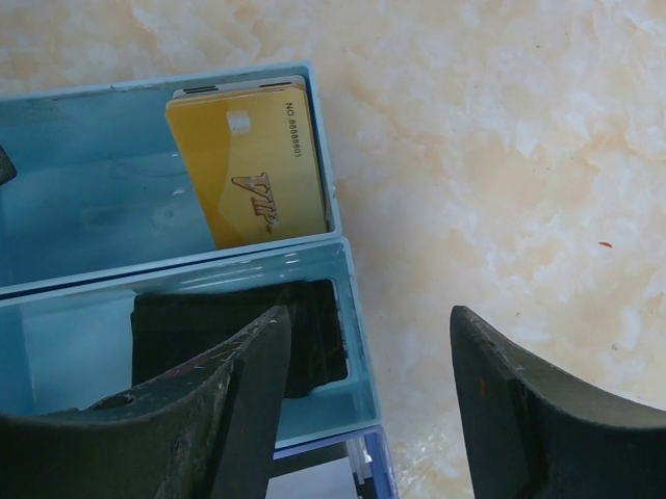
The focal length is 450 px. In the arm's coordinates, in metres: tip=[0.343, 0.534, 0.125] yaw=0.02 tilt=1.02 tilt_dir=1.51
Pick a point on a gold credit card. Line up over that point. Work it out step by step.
Gold credit card: pixel (242, 130)
Spot straight below the gripper: (361, 314)
Offset right in the picture ≈ -0.050 m
Offset up in the picture ≈ 0.075 m
Picture right, in the arm's axes = (cos(yaw), sin(yaw)) = (cos(0.02), sin(0.02)) = (1.000, 0.020)
Picture up, in the arm's axes = (-sin(yaw), cos(yaw)) = (-0.020, 1.000)
Move = offset right · picture right + offset up · picture up = -0.050 · (1.000, 0.020) + 0.075 · (-0.020, 1.000) = (-0.052, 0.074) m
New position = tip + move = (0.343, 0.534) + (-0.052, 0.074) = (0.291, 0.608) m
Distance to move = √((-0.052)² + 0.074²) = 0.090 m
Lined up before the move (within 0.02 m)? 0.090 ≥ 0.02, so no
